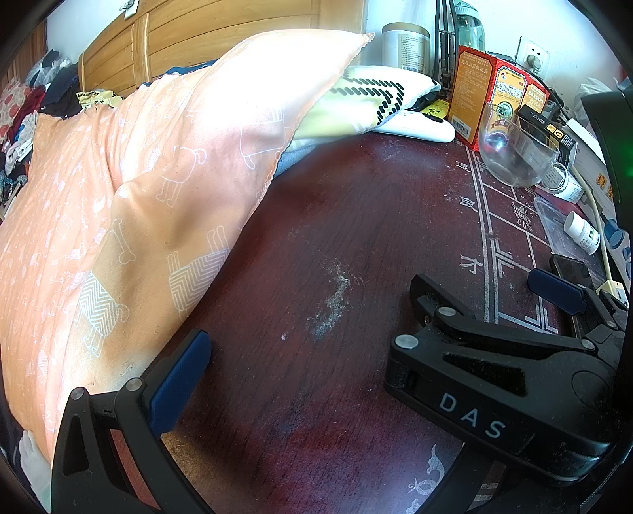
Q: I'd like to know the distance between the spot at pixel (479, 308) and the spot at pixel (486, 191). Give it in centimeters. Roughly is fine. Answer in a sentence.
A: That's roughly 12 cm.
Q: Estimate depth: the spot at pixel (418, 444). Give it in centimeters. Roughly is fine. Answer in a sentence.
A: The camera is 7 cm from the spot at pixel (418, 444).
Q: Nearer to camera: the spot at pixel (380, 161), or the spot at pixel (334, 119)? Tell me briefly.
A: the spot at pixel (334, 119)
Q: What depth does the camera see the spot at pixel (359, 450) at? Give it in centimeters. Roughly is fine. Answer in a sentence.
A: That's 7 cm.
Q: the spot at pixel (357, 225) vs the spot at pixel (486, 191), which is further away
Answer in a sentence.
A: I'd go with the spot at pixel (486, 191).
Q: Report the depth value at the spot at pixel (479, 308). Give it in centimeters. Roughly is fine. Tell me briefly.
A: Maybe 11 cm.
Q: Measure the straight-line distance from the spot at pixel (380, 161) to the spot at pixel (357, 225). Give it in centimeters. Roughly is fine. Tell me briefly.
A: About 8 cm apart.
